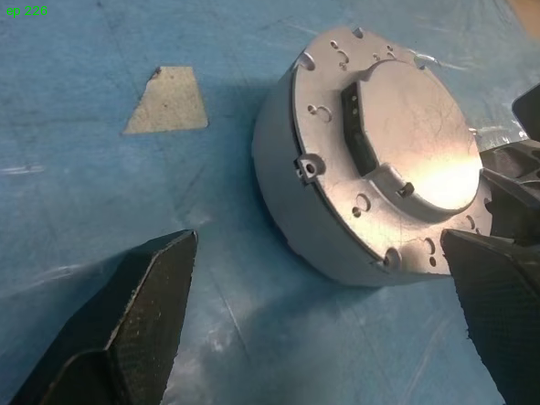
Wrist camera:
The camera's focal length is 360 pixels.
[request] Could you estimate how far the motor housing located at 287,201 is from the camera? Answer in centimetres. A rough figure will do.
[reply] The depth is 11 cm.
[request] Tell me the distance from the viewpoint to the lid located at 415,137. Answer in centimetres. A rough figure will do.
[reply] Maybe 12 cm.
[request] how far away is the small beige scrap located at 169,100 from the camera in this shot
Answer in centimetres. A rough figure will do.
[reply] Its depth is about 12 cm.
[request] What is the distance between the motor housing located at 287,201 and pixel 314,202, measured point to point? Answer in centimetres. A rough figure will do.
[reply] The distance is about 1 cm.
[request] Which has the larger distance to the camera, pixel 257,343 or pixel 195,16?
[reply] The farther one is pixel 195,16.
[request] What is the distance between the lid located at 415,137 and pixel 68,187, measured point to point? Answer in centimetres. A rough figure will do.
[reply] It comes to 10 cm.
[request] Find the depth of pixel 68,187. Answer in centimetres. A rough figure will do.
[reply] Depth: 9 cm.
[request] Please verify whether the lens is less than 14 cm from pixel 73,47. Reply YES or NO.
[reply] YES.
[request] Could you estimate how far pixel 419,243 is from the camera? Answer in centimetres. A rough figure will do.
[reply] It's about 11 cm away.
